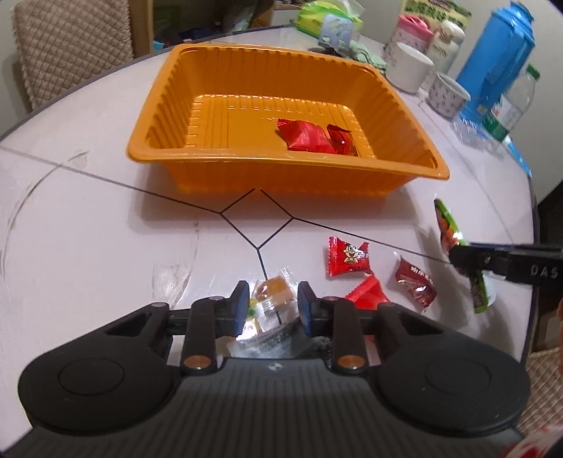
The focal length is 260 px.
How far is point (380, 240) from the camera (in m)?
0.23
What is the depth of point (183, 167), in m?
0.19
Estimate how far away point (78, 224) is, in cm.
18.6
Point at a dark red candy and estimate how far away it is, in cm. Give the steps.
Location: (345, 258)
Opposite edges: (328, 257), (368, 253)
Apparent span = √((368 − 328)² + (257 − 253)²) = 40 px
Physical span ≈ 3.2 cm
Distance from the camera = focal length × physical span / apparent span = 260 × 3.2 / 40 = 20.8 cm
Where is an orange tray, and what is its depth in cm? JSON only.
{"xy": [215, 100], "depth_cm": 30.0}
